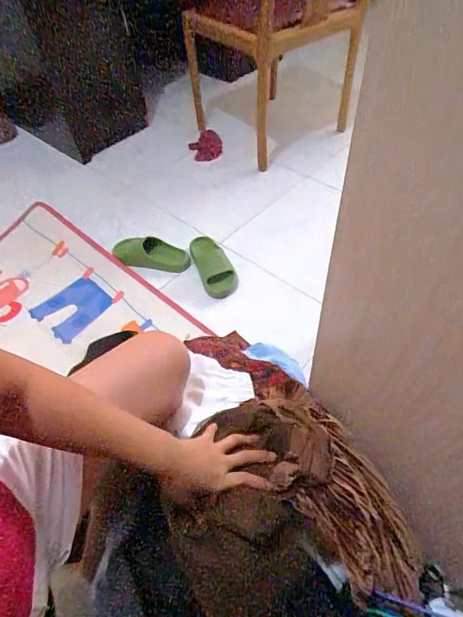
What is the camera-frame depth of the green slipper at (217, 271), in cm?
122.1
